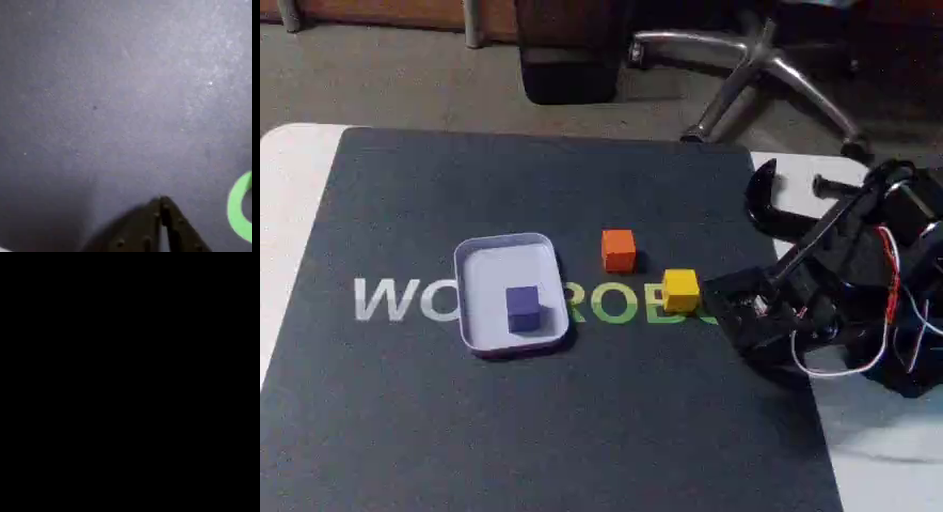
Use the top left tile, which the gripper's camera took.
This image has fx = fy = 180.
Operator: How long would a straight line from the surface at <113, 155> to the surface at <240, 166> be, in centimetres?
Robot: My estimate is 7.0 cm.
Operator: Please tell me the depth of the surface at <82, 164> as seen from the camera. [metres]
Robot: 0.099 m from the camera.
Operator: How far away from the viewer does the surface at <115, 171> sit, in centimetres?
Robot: 9.8 cm, roughly.
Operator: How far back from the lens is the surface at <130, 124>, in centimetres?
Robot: Close to 9.8 cm.
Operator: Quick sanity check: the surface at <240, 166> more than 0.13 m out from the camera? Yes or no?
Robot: no
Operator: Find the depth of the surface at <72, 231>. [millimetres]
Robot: About 99 mm from the camera.
